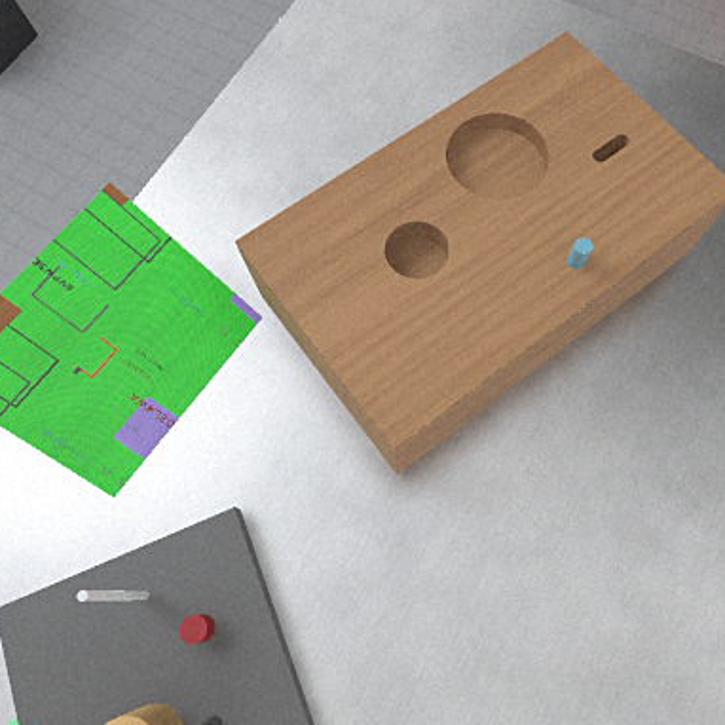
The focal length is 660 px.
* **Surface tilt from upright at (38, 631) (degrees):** 90°
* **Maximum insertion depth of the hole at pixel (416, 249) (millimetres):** 15 mm
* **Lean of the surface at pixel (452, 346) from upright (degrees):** 90°
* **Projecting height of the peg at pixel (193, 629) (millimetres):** 14 mm
